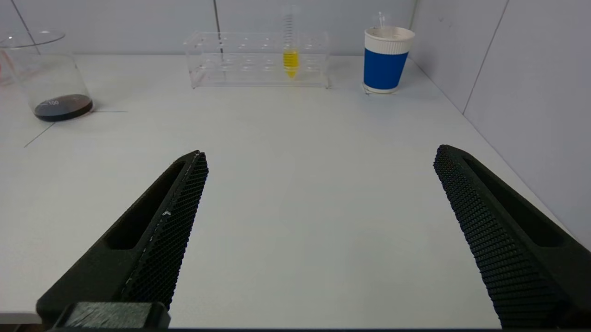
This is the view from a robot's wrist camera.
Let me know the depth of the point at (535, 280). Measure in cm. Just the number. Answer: 7.0
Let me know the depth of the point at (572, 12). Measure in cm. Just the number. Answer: 27.2
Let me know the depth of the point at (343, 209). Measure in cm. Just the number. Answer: 29.5
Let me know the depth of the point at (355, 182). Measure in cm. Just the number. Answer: 32.7
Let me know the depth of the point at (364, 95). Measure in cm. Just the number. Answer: 50.1
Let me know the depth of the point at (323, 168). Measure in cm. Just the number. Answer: 34.6
